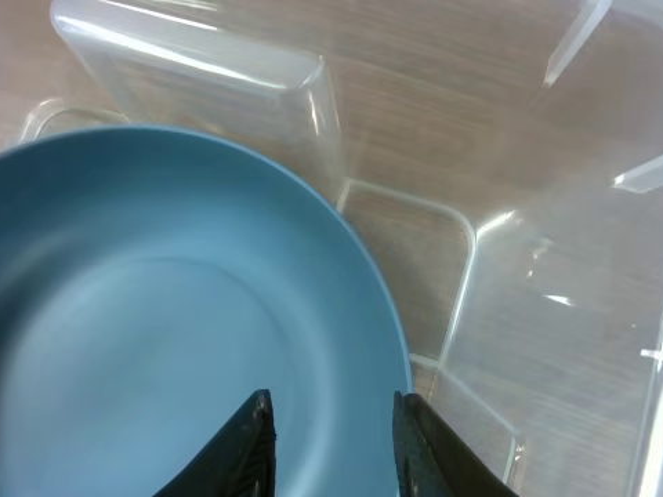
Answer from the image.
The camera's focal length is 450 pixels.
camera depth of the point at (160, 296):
21.3 centimetres
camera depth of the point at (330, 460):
18.3 centimetres
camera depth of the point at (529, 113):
23.4 centimetres
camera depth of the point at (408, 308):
21.7 centimetres
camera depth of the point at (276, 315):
20.0 centimetres
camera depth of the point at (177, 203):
19.2 centimetres
